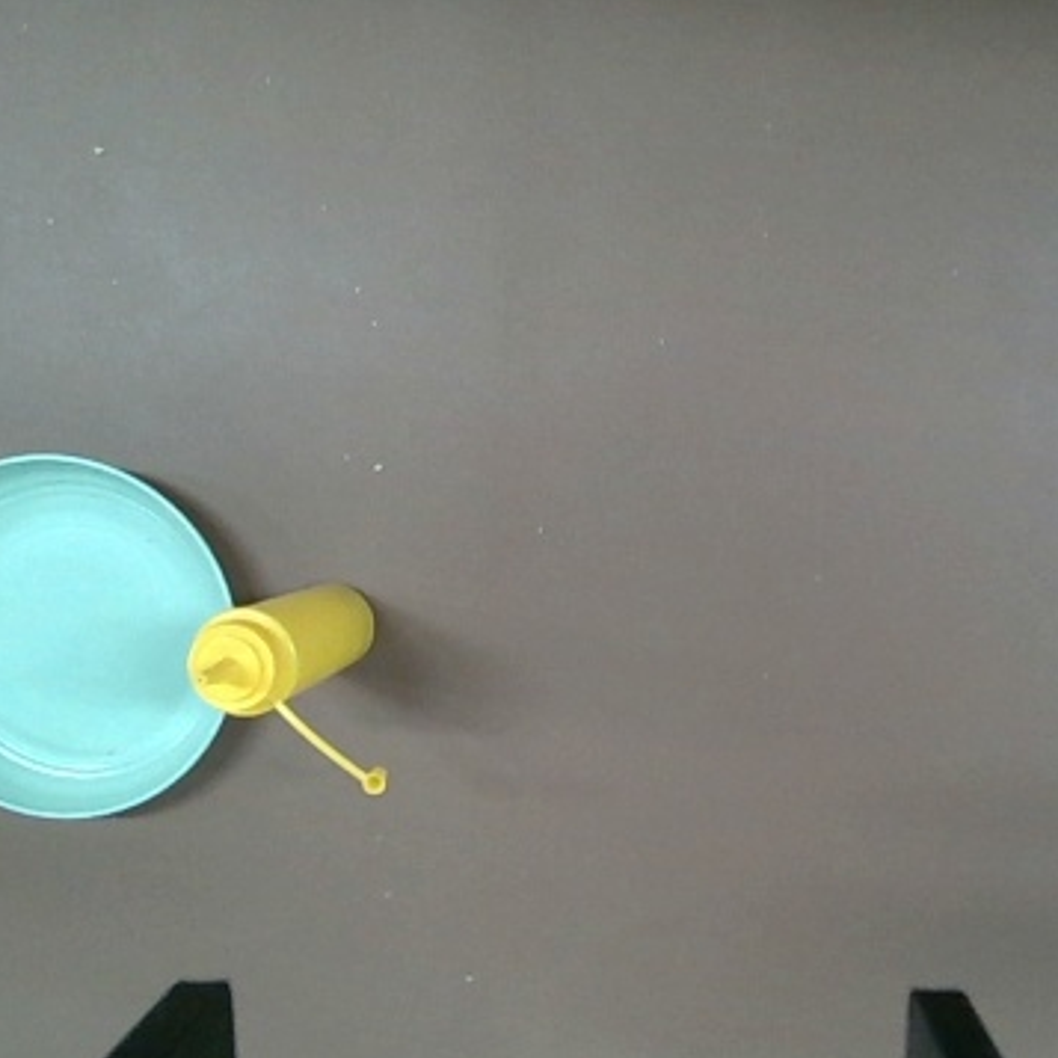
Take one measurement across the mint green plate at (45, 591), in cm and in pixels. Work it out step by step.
Physical span: about 19.5 cm
Edges: (36, 812), (62, 458)
Span in pixels = sqrt((62 - 36)^2 + (812 - 458)^2) = 355 px
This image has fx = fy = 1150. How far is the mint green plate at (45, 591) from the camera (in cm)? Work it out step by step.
Distance from the camera = focal length * physical span / span in pixels = 1150 * 19.5 / 355 = 63.2 cm
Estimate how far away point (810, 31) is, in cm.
59.9
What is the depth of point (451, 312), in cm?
61.7
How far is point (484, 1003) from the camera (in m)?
0.66
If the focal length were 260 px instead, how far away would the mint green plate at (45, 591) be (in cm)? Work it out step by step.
Distance from the camera = focal length * physical span / span in pixels = 260 * 19.5 / 355 = 14.3 cm
